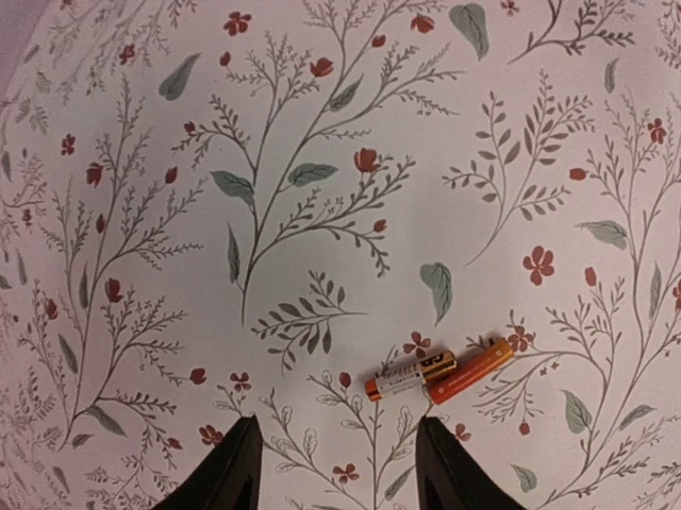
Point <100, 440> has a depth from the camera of 20 centimetres.
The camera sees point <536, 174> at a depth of 15 centimetres.
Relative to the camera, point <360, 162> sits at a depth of 16 centimetres.
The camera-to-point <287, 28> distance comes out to 17 centimetres.
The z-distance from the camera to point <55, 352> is 21 centimetres.
